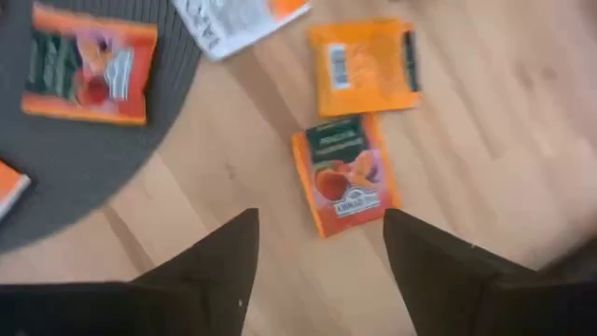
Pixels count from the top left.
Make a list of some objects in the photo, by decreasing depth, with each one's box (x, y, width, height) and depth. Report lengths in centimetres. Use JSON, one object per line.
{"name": "orange tea bag packet", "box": [292, 114, 108, 123], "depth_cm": 21.2}
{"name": "orange tea bag packet", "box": [310, 20, 110, 97], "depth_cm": 21.1}
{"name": "dark gray round placemat", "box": [0, 0, 200, 251], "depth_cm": 19.7}
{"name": "orange tea bag packet", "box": [21, 4, 137, 121], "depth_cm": 19.3}

